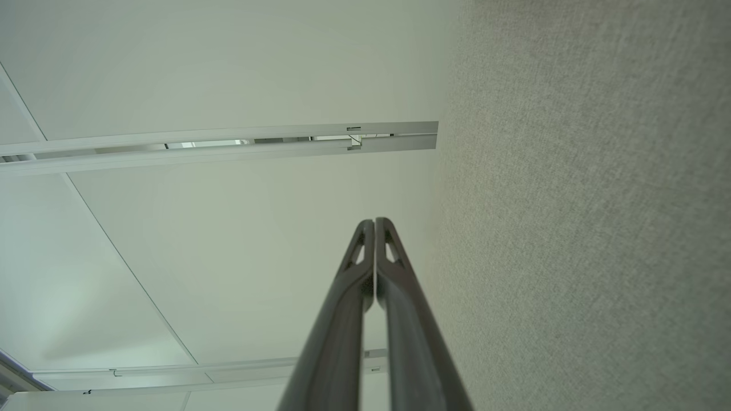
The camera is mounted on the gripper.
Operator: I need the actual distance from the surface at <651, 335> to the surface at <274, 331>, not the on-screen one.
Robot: Taking depth into account, the surface at <651, 335> and the surface at <274, 331> are 1224 millimeters apart.
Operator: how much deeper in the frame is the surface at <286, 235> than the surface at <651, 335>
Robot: In this image, the surface at <286, 235> is behind the surface at <651, 335> by roughly 767 millimeters.
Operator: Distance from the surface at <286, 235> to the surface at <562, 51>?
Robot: The surface at <286, 235> lies at a distance from the surface at <562, 51> of about 831 millimeters.
